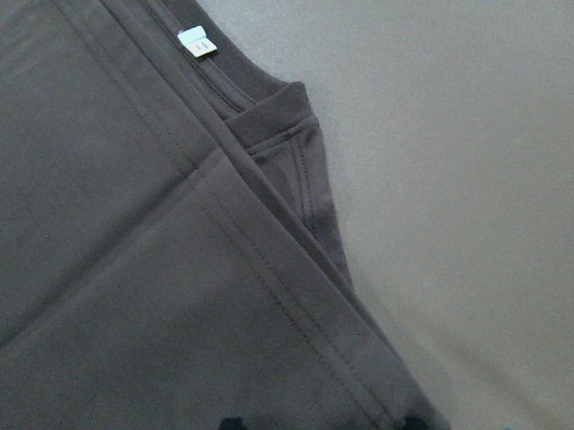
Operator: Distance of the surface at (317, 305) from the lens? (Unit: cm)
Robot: 16.2
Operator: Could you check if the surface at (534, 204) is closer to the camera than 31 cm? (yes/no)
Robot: Yes.
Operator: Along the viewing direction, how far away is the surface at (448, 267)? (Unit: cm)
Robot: 16.5
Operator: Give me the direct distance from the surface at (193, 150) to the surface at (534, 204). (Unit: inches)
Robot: 5.8
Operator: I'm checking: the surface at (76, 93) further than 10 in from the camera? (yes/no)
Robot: No.
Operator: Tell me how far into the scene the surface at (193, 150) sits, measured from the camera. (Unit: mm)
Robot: 189
